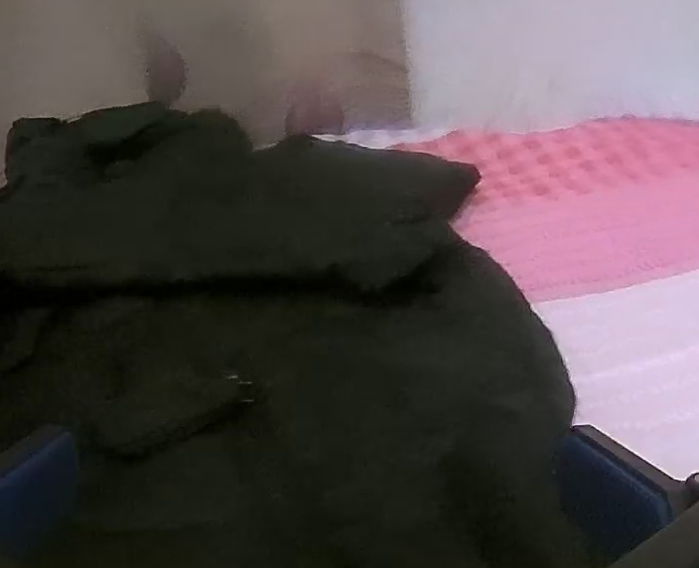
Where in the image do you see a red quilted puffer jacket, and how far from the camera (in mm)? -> no red quilted puffer jacket visible
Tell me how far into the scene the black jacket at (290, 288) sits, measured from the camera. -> 367 millimeters
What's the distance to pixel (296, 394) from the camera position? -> 291 millimeters
